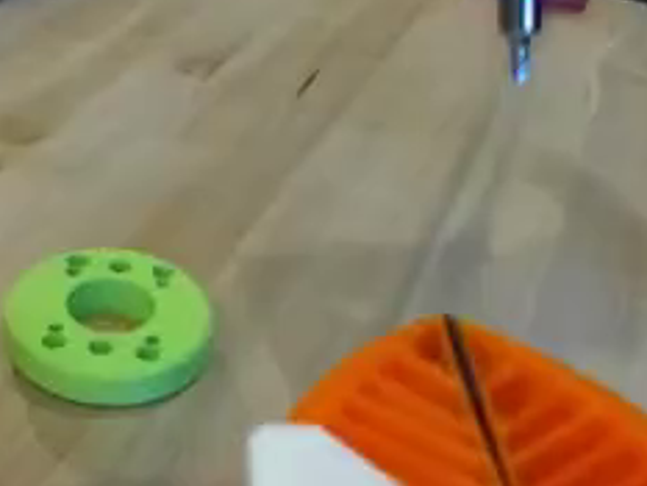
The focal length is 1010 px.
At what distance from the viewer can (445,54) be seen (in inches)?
30.51

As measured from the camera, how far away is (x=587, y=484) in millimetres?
132

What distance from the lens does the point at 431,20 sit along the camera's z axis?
0.83 meters

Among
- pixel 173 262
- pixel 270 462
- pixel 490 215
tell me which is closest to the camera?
pixel 270 462

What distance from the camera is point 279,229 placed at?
21.17 inches

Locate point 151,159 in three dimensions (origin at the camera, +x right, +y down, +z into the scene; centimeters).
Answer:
(-9.9, -4.8, 57.4)

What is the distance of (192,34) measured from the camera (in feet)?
2.40

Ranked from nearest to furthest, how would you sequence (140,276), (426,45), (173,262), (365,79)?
1. (140,276)
2. (173,262)
3. (365,79)
4. (426,45)

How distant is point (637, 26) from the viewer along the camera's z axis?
2.918 ft

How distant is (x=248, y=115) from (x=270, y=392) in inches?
10.23

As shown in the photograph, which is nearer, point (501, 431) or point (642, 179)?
point (501, 431)

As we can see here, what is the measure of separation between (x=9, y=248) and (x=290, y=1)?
0.41 meters

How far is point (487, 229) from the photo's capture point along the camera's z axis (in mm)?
574

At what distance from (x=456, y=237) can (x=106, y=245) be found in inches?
7.46

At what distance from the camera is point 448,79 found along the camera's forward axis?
741mm

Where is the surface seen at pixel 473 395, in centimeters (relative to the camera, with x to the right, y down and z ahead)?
(2.1, 2.2, 14.7)

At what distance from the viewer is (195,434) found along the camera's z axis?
397 mm

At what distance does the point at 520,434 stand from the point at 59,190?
1.410 ft

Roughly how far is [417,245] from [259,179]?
0.10 meters

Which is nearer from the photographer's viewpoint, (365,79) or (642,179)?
(642,179)

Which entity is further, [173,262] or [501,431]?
[173,262]

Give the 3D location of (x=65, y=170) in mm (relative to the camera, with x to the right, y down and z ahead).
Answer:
(-143, -40, 550)

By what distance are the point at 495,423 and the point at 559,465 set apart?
0.01m
